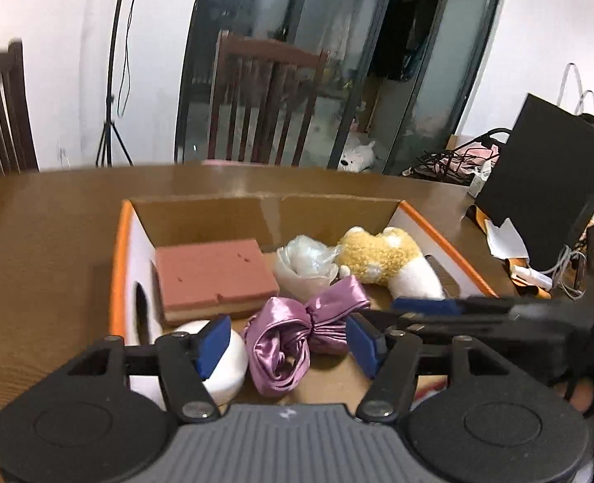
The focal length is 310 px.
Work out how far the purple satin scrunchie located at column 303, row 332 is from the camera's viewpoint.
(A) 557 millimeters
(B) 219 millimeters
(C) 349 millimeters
B
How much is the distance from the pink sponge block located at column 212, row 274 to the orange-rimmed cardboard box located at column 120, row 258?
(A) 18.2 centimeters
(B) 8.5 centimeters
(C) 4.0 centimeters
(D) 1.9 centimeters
B
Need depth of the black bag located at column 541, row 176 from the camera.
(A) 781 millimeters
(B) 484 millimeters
B
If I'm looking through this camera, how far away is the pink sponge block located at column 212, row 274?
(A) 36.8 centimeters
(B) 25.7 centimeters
B
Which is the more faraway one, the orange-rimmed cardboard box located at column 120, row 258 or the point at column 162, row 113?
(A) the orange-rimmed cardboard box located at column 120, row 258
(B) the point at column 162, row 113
B
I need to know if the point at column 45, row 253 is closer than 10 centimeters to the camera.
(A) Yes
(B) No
B
